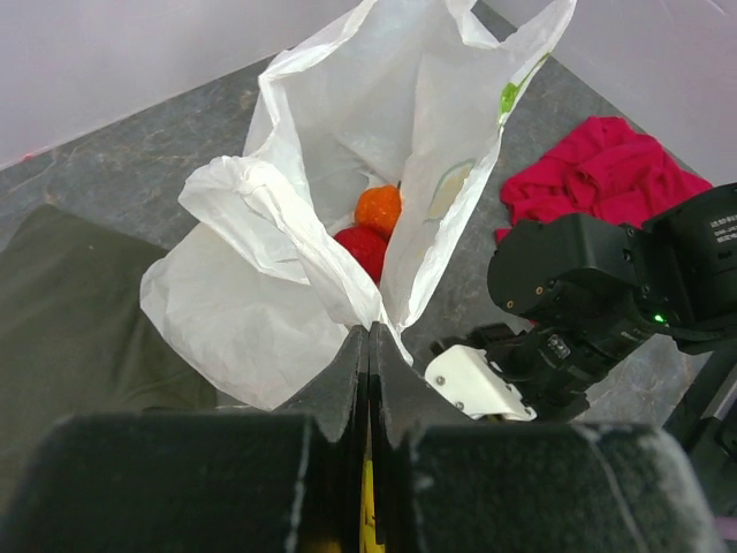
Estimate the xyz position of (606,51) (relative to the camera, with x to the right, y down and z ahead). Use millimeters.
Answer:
(383, -375, 738)

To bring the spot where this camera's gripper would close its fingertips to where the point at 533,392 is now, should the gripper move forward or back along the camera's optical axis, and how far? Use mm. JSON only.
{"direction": "forward", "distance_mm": 148}

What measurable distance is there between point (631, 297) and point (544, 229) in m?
0.057

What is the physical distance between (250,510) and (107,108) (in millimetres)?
644

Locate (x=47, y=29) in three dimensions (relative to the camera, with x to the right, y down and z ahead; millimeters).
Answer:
(-323, -246, 442)

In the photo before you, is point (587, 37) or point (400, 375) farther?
point (587, 37)

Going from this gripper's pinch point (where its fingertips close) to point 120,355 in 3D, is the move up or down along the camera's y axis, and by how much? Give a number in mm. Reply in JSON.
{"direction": "down", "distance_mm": 51}

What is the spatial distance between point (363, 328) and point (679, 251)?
0.658 ft

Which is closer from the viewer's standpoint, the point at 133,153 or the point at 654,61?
the point at 133,153

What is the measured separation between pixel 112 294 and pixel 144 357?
82 millimetres

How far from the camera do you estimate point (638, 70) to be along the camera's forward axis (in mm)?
718

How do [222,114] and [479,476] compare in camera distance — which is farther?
[222,114]

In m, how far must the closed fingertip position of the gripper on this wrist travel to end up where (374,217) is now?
0.328

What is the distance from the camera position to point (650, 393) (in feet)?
1.705

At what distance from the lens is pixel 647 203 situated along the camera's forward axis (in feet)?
2.057

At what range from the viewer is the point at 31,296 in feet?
1.342

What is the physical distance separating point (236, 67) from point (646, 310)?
0.611 m

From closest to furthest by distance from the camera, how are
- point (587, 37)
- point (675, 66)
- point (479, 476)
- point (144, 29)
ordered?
point (479, 476)
point (144, 29)
point (675, 66)
point (587, 37)

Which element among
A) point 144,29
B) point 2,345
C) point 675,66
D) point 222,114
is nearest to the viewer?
point 2,345

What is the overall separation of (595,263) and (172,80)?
56.9cm

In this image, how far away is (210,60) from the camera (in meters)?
0.594

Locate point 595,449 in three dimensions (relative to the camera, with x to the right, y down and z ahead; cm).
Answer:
(1.6, 1.2, 3.2)

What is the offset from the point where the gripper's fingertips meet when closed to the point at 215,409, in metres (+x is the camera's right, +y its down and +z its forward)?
(-0.150, 0.107, 0.279)

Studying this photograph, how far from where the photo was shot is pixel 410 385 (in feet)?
0.311

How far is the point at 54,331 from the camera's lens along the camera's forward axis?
402mm

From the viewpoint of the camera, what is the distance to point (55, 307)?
41.2 cm

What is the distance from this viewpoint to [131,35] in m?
0.501
